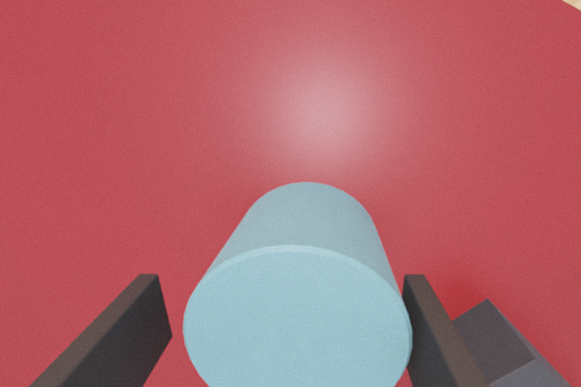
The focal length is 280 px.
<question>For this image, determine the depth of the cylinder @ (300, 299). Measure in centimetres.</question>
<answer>It's roughly 6.9 cm from the lens.</answer>
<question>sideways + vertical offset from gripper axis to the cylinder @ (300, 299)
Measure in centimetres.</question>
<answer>Shift 0.7 cm right and 1.6 cm up.</answer>
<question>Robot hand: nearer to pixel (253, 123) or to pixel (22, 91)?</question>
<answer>Looks like pixel (253, 123).</answer>
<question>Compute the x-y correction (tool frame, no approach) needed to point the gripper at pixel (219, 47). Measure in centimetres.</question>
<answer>Shift it 2.4 cm left and 8.0 cm up.</answer>
